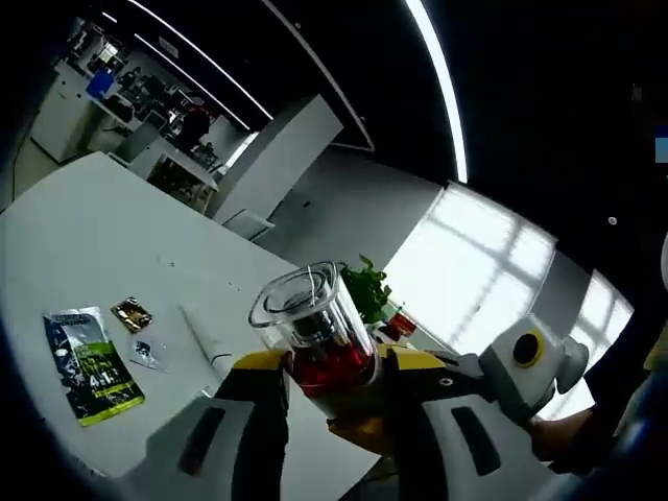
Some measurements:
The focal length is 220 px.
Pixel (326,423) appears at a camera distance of 13.4 in.
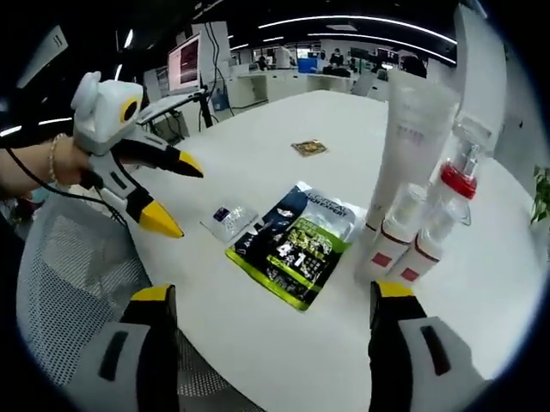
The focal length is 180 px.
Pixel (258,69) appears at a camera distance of 127.2 in.
